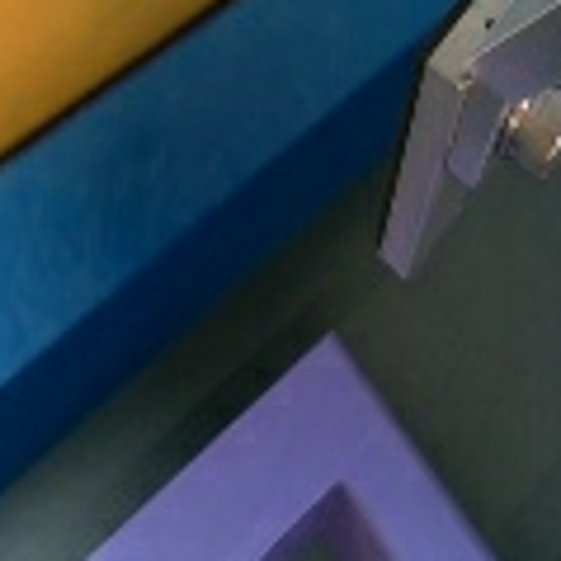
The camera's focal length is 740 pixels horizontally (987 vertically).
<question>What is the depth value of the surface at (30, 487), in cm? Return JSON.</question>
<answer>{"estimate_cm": 17.6}</answer>
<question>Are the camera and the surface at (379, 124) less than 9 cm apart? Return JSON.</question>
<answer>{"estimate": false}</answer>
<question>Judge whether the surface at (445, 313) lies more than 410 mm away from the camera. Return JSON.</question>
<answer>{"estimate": false}</answer>
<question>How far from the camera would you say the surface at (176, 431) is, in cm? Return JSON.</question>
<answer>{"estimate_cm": 18.8}</answer>
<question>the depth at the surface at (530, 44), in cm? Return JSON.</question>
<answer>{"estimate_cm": 10.6}</answer>
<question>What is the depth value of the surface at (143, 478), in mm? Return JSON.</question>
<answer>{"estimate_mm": 182}</answer>
